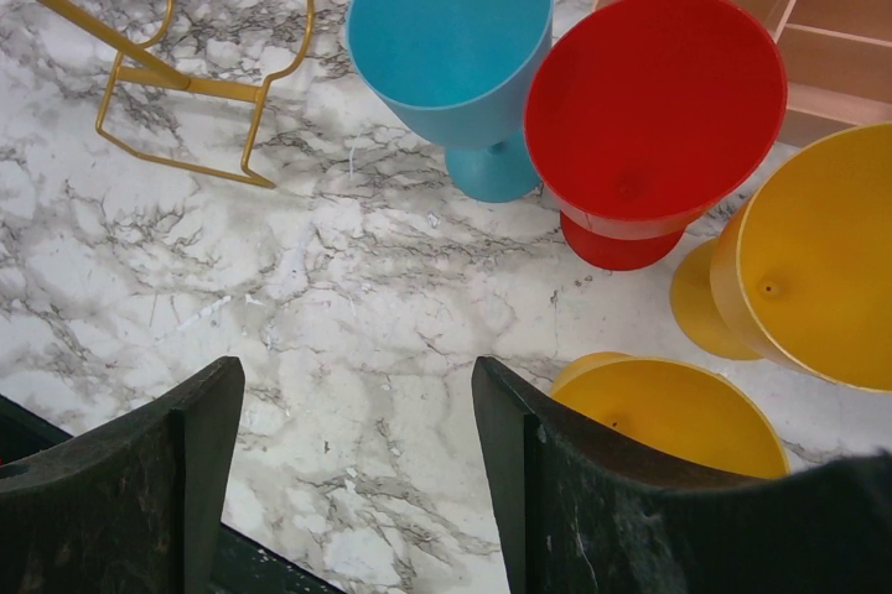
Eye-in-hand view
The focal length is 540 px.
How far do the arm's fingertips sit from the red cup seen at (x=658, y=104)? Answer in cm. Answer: 17.0 centimeters
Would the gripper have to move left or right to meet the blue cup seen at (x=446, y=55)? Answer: right
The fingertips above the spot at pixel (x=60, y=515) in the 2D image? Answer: yes
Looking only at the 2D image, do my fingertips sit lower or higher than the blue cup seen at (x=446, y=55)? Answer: lower
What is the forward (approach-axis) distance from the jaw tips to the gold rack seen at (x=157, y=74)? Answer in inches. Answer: 12.5 inches
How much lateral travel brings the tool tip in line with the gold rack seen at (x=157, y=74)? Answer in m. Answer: left by 0.164 meters
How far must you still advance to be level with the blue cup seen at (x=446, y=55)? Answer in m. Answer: 0.190 meters
